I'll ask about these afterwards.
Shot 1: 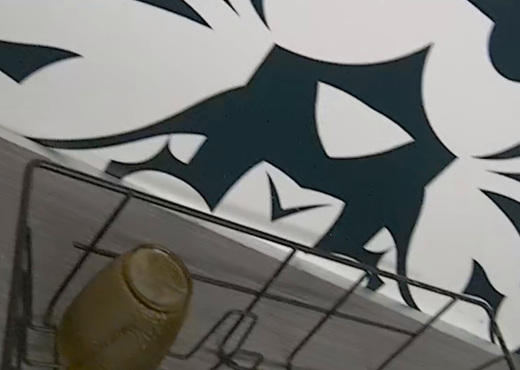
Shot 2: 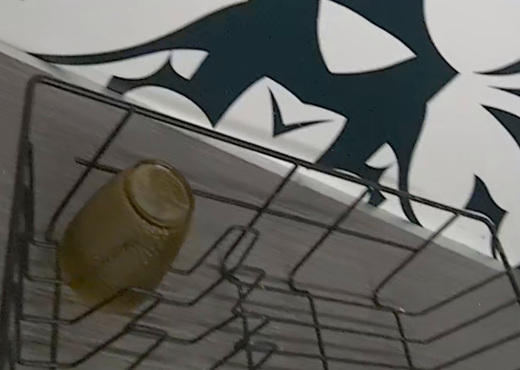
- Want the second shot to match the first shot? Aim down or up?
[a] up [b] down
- [a]
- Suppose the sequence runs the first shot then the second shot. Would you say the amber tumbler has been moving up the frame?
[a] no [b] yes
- [b]
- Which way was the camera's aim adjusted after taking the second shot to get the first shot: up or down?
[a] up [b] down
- [a]
